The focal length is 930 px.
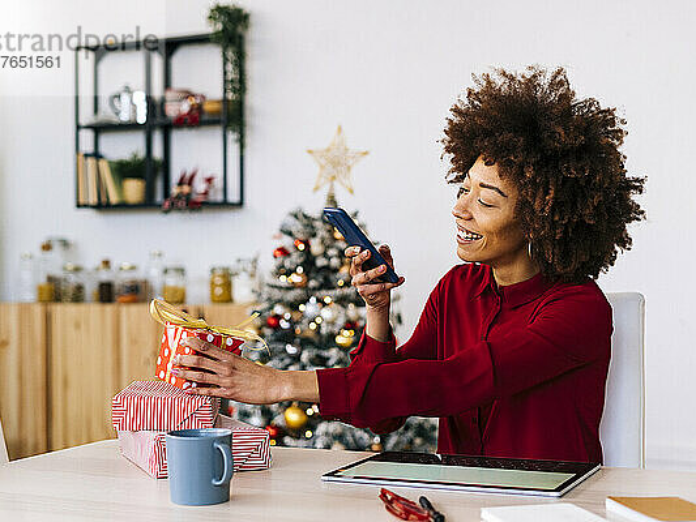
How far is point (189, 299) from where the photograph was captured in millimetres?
4233

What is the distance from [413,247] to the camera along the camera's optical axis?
3.88 metres

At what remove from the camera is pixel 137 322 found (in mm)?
3942

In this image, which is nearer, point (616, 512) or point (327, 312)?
point (616, 512)

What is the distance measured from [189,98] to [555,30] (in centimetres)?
160

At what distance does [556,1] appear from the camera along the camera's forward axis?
3.67m

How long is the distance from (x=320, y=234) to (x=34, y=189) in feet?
6.30

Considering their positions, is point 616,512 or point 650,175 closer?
point 616,512

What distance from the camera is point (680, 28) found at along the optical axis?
350 cm

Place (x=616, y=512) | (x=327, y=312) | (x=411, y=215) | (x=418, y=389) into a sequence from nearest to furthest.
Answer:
1. (x=616, y=512)
2. (x=418, y=389)
3. (x=327, y=312)
4. (x=411, y=215)

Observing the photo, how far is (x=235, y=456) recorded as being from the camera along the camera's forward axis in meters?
1.36

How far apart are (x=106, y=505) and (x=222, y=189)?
10.1 feet

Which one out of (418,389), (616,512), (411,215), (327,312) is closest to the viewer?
(616,512)

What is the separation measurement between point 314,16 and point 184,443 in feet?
10.4

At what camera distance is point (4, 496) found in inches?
48.8

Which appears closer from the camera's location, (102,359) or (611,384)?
(611,384)

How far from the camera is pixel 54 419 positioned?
416cm

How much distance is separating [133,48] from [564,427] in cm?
331

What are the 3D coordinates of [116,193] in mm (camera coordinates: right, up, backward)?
(-1056, 307, -4257)

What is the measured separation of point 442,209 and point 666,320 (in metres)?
0.99

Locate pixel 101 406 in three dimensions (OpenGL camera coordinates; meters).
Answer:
(-1.07, -0.63, -4.05)

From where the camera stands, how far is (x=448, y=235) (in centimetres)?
383

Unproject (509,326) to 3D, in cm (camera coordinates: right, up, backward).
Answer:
(30, -12, -171)
